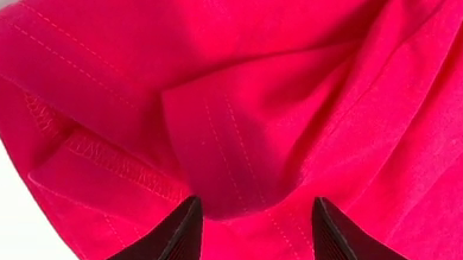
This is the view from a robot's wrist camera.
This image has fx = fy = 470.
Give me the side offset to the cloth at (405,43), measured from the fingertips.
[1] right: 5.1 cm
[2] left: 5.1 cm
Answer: [1]
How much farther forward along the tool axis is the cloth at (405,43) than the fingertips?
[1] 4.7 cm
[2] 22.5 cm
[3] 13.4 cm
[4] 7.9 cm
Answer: [1]
